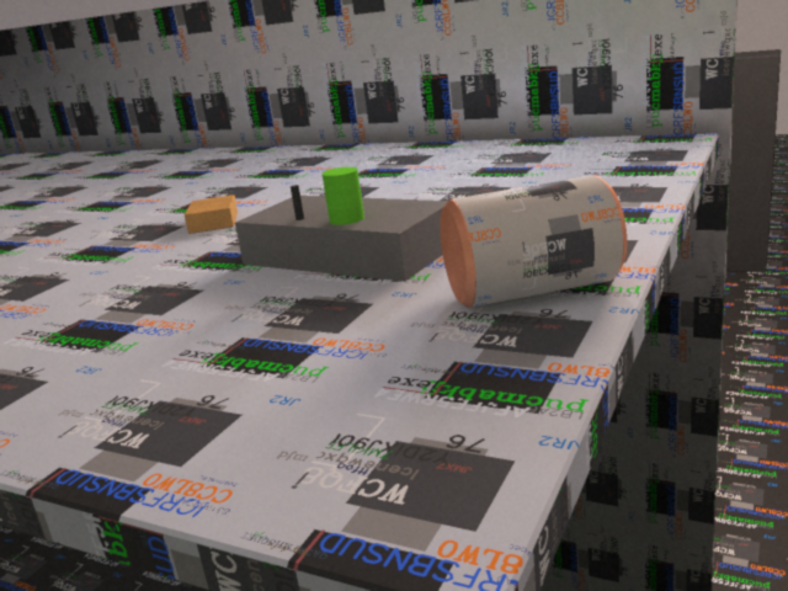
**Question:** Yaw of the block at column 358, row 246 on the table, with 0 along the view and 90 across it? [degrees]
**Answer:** 56°

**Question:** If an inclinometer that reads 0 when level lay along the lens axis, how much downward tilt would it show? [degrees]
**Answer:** 22°

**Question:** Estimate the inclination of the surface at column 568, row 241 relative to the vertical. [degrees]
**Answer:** 12°

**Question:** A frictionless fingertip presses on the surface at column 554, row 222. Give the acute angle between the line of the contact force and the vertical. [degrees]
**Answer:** 56°

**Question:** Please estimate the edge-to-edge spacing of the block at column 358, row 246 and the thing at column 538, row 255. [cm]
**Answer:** 3.9 centimetres

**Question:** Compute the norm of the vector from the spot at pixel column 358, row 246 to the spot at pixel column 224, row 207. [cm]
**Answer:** 25.0 centimetres

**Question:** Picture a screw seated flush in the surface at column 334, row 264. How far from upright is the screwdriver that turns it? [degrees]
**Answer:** 90°

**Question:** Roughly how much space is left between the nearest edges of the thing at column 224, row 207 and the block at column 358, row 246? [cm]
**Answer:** 9.5 centimetres

